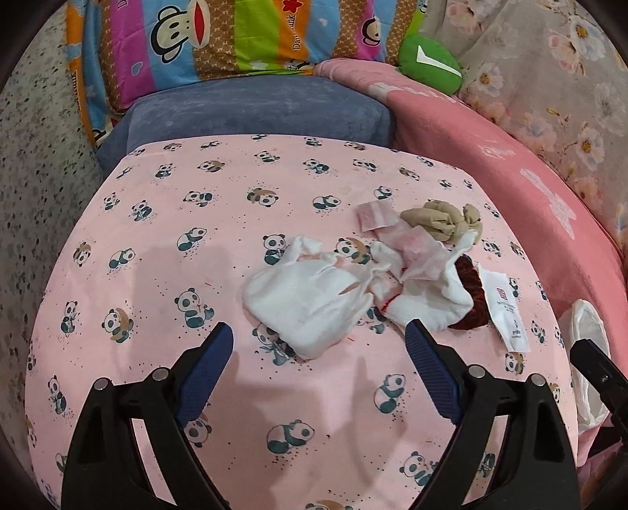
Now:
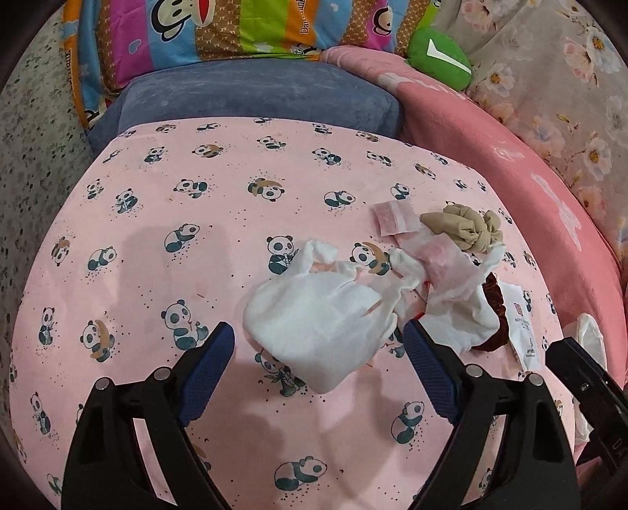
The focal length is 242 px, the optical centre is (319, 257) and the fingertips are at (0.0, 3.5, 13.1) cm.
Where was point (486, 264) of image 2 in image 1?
[456, 248]
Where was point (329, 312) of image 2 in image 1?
[312, 290]
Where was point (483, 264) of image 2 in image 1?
[454, 249]
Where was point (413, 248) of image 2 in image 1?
[390, 240]
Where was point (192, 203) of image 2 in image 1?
[199, 211]
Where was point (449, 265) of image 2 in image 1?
[422, 253]
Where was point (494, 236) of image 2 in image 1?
[473, 227]
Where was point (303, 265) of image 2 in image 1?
[291, 256]
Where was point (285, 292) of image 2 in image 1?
[276, 277]
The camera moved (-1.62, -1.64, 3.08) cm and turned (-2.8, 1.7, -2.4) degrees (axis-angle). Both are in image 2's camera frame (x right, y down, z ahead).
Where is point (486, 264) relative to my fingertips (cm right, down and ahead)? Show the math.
Same point in image 1: (456, 248)
Lens distortion: too large to triangulate
Depth ~ 15.2 cm
Right of the camera ~ 12.6 cm
Down from the camera ~ 0.5 cm
From the fingertips = (right, down, depth) - fingertips = (12.6, 0.5, 15.2) - (0.0, 3.5, 13.1) = (12.6, -3.0, 2.1) cm
Is that point where the fingertips would close? no
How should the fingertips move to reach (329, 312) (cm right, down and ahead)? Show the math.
Same point in image 1: (312, 290)
Lens distortion: small
Without the rotation = (312, 290) rotated by (2.8, -1.7, 2.4) degrees = (304, 278)
Parallax in y = 278 - 312 = -34 px
Pixels from centre = 278 - 257 = 21 px
Depth = (focal length * move down - pixels from centre * move ahead) / parallax = (242 * (-1.64) - 21 * 3.08) / (-34) = (-396.88 - 64.68) / (-34) = -461.56 / (-34) = 13.6 cm
Right of the camera = (x - centre x) * depth / focal length = (329 - 319) * 13.6 / 242 = 0.6 cm
Down from the camera = (y - centre y) * depth / focal length = (312 - 257) * 13.6 / 242 = 3.1 cm
From the fingertips = (right, down, depth) - fingertips = (0.6, 3.1, 13.6) - (0.0, 3.5, 13.1) = (0.6, -0.4, 0.5) cm
Is that point where the fingertips would close? maybe
